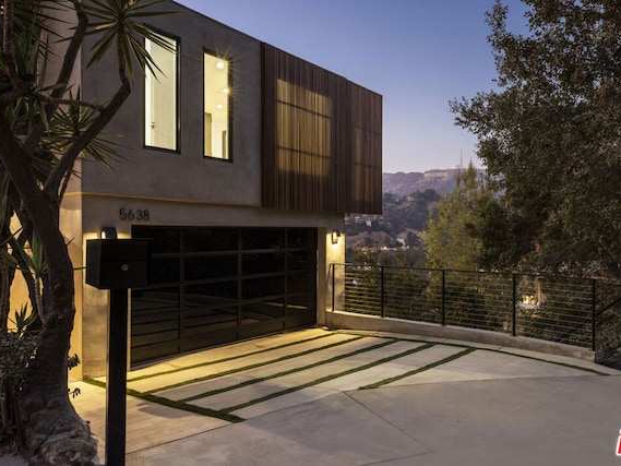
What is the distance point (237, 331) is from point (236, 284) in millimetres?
855

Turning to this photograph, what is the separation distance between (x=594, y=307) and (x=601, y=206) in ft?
5.48

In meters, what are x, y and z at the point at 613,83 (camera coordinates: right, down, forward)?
(5.00, -2.47, 8.38)

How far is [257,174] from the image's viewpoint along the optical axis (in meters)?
9.29

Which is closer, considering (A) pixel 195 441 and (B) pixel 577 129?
(A) pixel 195 441

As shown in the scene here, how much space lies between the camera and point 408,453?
417 centimetres

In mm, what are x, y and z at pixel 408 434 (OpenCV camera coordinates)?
(882, 1812, 4594)

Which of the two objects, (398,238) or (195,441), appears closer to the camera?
(195,441)

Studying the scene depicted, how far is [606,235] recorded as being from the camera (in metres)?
10.3

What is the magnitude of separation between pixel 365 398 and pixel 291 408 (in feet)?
2.77

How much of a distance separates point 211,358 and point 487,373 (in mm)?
4114

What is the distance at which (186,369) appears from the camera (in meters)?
7.38

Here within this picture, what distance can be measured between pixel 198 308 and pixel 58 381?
4579 millimetres

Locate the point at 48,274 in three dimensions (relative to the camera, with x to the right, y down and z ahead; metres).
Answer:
(-1.98, 0.31, 3.93)

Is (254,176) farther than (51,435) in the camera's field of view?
Yes

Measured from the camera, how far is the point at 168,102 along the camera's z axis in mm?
7947

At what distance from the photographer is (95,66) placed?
6.71 metres

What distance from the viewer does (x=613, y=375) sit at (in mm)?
6582

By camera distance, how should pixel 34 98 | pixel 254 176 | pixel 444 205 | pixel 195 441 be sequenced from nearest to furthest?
pixel 34 98
pixel 195 441
pixel 254 176
pixel 444 205

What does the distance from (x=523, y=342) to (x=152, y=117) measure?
22.5ft

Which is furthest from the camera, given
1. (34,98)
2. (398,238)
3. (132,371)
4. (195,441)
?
(398,238)

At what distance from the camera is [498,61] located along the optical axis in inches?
420

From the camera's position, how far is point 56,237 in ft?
12.5
